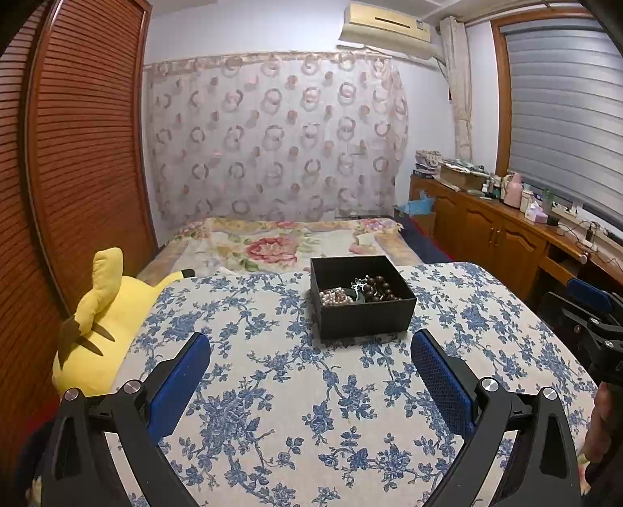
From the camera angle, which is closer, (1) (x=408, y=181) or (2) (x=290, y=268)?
(2) (x=290, y=268)

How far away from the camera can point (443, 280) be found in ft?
1.470

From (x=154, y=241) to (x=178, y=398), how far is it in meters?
1.385

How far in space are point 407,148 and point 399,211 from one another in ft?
2.185

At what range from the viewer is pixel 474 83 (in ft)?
4.926

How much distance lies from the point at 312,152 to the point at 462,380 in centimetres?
215.8

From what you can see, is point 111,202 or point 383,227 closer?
point 111,202

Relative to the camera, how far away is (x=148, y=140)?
169.0cm

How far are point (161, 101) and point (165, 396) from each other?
93.79 inches

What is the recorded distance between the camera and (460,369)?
72mm

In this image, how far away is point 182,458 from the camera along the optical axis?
15.2cm

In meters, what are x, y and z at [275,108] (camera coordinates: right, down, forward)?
(-0.293, -1.205, 1.817)

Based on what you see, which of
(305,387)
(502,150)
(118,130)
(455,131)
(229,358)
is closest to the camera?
(305,387)

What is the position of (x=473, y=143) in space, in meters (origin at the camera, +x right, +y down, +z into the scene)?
(1.456, -1.010, 1.751)

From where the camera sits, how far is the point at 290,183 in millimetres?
2109

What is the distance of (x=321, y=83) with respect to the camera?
69.61 inches

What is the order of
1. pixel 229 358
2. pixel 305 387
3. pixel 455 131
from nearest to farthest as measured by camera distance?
1. pixel 305 387
2. pixel 229 358
3. pixel 455 131

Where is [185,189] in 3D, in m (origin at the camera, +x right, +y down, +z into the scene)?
(-1.104, -0.574, 1.956)

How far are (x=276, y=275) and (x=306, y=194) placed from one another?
1.802 meters

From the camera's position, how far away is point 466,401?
0.058 metres

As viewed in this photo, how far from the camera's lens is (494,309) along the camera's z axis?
0.357m

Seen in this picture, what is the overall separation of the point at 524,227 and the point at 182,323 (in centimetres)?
159.4

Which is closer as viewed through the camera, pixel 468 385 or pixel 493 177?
pixel 468 385
